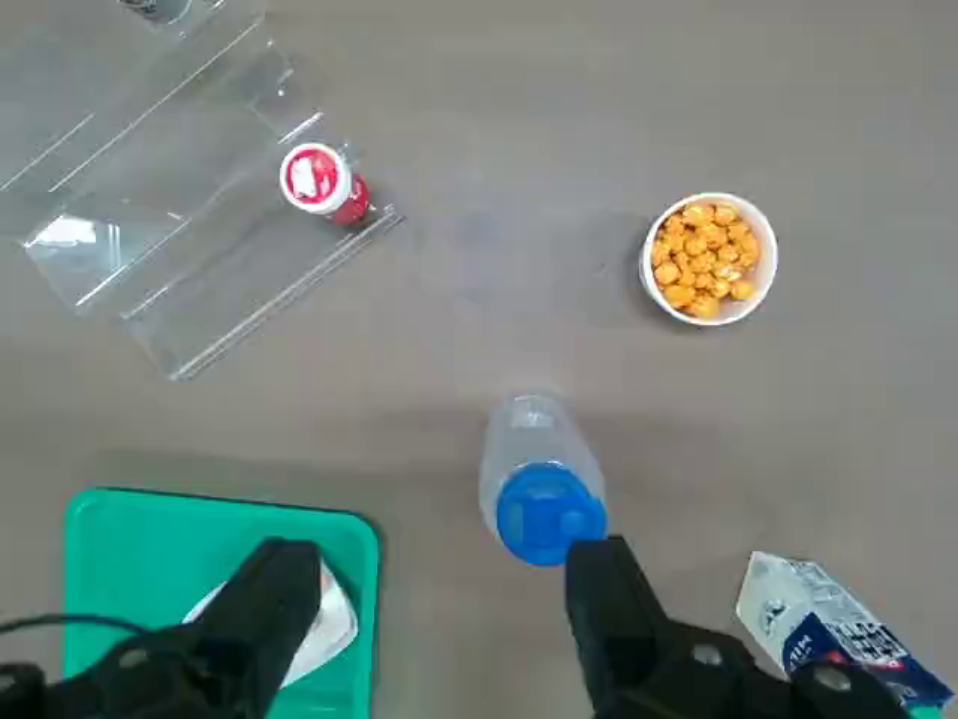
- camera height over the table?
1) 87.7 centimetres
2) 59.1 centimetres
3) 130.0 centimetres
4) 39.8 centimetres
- 2
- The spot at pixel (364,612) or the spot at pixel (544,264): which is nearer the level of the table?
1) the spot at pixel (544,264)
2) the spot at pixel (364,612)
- 1
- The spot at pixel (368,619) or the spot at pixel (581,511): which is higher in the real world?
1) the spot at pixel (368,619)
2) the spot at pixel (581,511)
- 2
